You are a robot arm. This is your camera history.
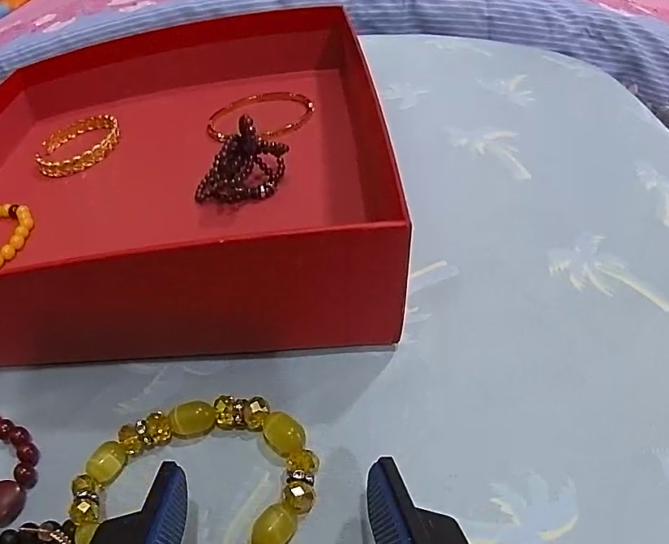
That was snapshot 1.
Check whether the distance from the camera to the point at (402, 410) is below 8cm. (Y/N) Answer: N
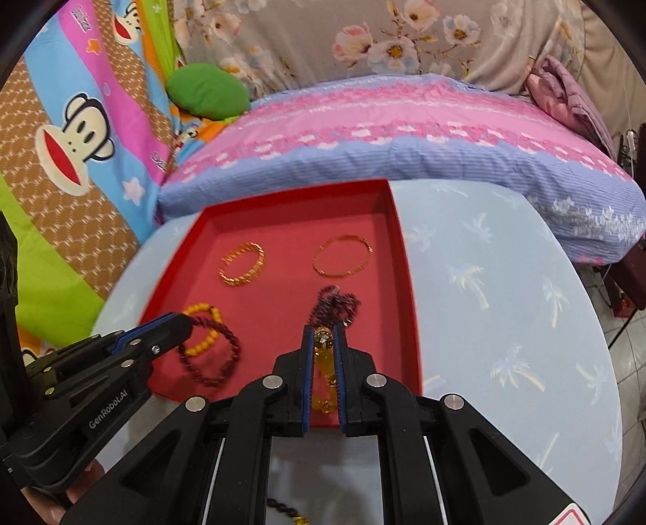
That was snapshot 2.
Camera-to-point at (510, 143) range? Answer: 32.7cm
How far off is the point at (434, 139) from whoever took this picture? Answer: 35.6cm
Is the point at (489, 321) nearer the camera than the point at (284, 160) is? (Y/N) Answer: Y
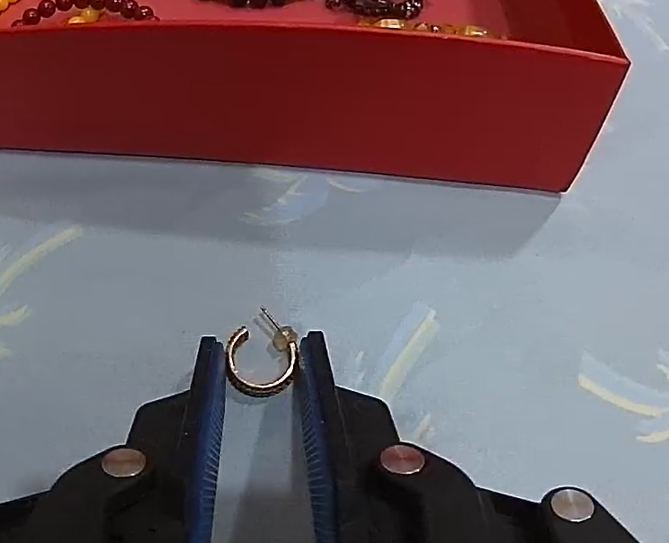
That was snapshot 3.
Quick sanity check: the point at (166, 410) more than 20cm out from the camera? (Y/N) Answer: N
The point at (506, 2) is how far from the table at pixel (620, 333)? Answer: 14.7cm
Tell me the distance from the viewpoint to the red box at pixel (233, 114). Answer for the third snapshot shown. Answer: 14.0cm
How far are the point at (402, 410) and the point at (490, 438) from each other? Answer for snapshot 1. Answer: 2.8cm
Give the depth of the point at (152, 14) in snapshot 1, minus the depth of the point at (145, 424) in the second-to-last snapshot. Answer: 23.9cm
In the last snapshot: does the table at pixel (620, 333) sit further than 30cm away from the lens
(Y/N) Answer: N
